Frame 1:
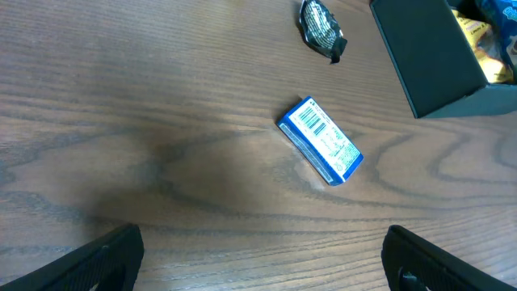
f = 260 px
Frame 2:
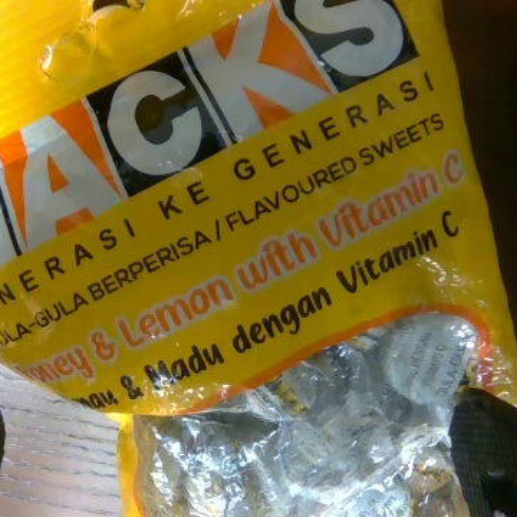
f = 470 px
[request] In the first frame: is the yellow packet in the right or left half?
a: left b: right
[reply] b
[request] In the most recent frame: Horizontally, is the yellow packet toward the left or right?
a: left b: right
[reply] a
